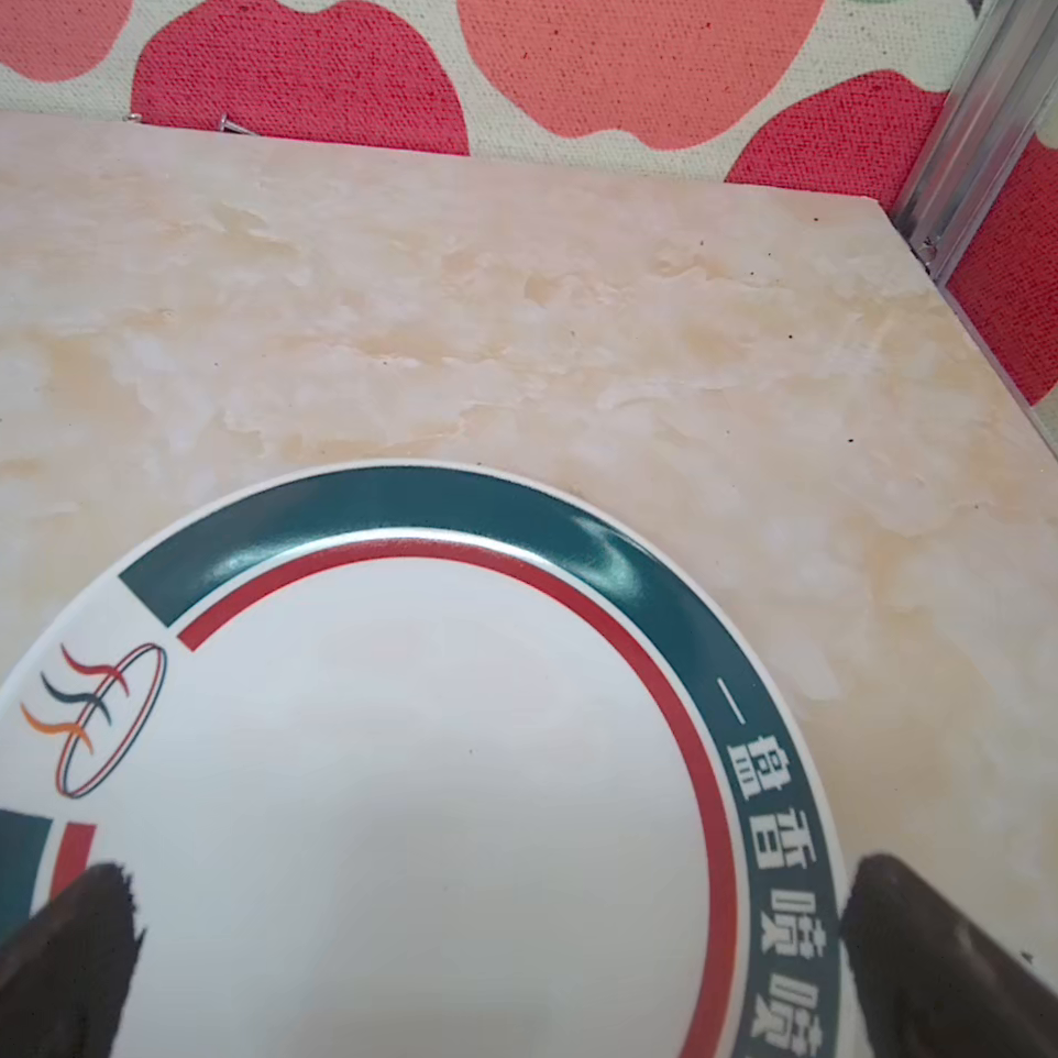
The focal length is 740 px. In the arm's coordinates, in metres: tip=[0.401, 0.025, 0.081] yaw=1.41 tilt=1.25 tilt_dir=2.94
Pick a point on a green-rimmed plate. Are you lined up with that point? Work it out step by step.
Green-rimmed plate: at (422, 748)
Spot straight below the gripper: (443, 1014)
Gap right in the image ≈ -0.006 m
Gap up in the image ≈ 0.050 m
Image right, in the arm's axes = (cos(yaw), sin(yaw)) = (cos(1.41), sin(1.41)) = (0.160, 0.987)
Image up, in the arm's axes = (-sin(yaw), cos(yaw)) = (-0.987, 0.160)
Move = gap right × image right + gap up × image up = -0.006 × (0.160, 0.987) + 0.050 × (-0.987, 0.160) = (-0.050, 0.002) m
Target = tip + move = (0.401, 0.025) + (-0.050, 0.002) = (0.351, 0.027) m
Length of the move = √((-0.050)² + 0.002²) = 0.050 m
Lined up (within 0.02 m)? 0.050 ≥ 0.02, so no
